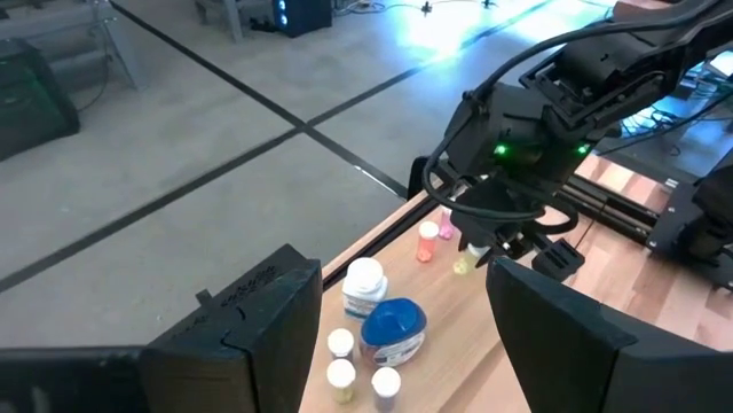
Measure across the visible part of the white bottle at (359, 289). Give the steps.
Physical span ≈ 5.0 cm
Edges: (343, 289), (386, 289)
Span in pixels = 386 − 343 = 43 px
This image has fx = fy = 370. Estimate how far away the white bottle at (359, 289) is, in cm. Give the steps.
Depth = focal length × physical span / span in pixels = 370 × 5.0 / 43 = 43.0 cm
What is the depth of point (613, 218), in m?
0.64
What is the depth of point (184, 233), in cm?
171.7
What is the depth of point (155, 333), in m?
1.38
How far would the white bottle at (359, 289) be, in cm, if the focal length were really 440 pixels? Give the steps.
Depth = focal length × physical span / span in pixels = 440 × 5.0 / 43 = 51.2 cm
